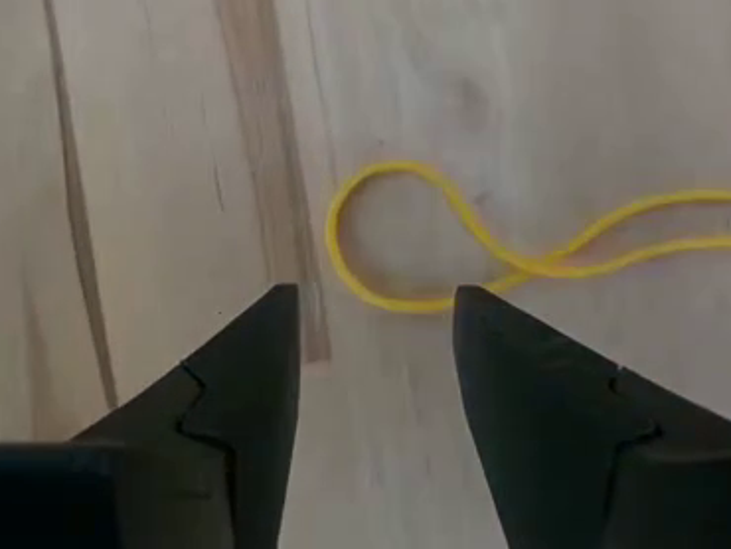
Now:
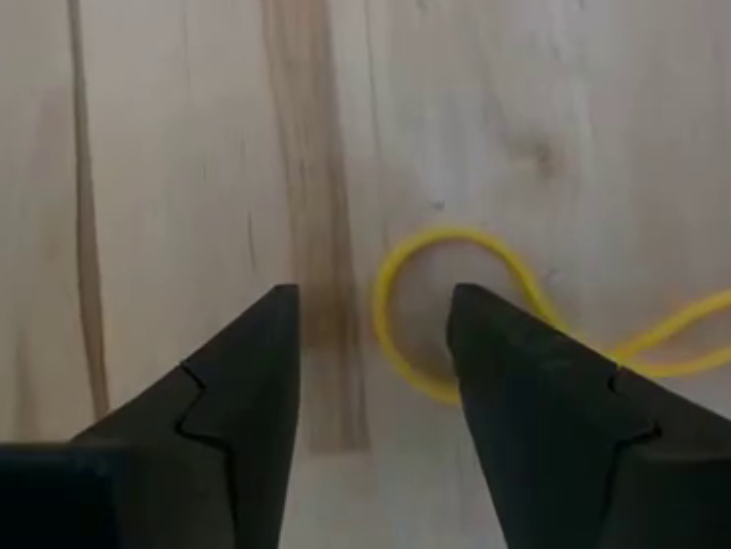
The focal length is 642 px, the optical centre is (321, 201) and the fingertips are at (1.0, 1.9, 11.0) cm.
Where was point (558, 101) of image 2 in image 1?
[477, 43]
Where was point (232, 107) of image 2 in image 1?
[191, 71]
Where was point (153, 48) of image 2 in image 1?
[120, 28]
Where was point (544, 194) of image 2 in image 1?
[470, 124]
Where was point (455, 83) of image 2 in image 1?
[387, 36]
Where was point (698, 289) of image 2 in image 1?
[612, 199]
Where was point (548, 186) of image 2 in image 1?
[473, 117]
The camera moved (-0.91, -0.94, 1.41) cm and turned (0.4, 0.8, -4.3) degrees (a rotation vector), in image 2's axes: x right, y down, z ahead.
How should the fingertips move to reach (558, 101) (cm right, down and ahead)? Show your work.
Same point in image 1: (477, 43)
Lens distortion: small
Corrected for the turn = (477, 43) rotated by (-0.4, -0.8, 4.3) degrees = (478, 60)
Disparity in x = 478 - 558 = -80 px
Pixels from centre = 478 - 321 = 157 px
Depth = (focal length * move right - pixels from centre * move ahead) / disparity = (642 * (-0.91) - 157 * 1.41) / (-80) = (-584.22 - 221.37) / (-80) = -805.59 / (-80) = 10.1 cm
Right of the camera = (x - centre x) * depth / focal length = (558 - 321) * 10.1 / 642 = 3.7 cm
Down from the camera = (y - centre y) * depth / focal length = (101 - 201) * 10.1 / 642 = -1.6 cm
Offset = (right, down, depth) - fingertips = (3.7, -1.6, 10.1) - (1.0, 1.9, 11.0) = (2.7, -3.5, -0.9) cm
Between the fingers? no
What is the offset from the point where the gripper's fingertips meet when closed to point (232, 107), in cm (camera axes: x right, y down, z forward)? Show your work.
Same point in image 1: (191, 71)
Lens distortion: small
Corrected for the turn = (191, 71) rotated by (-0.4, -0.8, 4.3) degrees = (192, 66)
Disparity in y = 66 - 107 = -41 px
Pixels from centre = 66 - 201 = -135 px
Depth = (focal length * move down - pixels from centre * move ahead) / disparity = (642 * (-0.94) - (-135) * 1.41) / (-41) = (-603.48 - (-190.35)) / (-41) = -413.13 / (-41) = 10.1 cm
Right of the camera = (x - centre x) * depth / focal length = (232 - 321) * 10.1 / 642 = -1.4 cm
Down from the camera = (y - centre y) * depth / focal length = (107 - 201) * 10.1 / 642 = -1.5 cm
Offset = (right, down, depth) - fingertips = (-1.4, -1.5, 10.1) - (1.0, 1.9, 11.0) = (-2.4, -3.4, -0.9) cm
Between the fingers? no
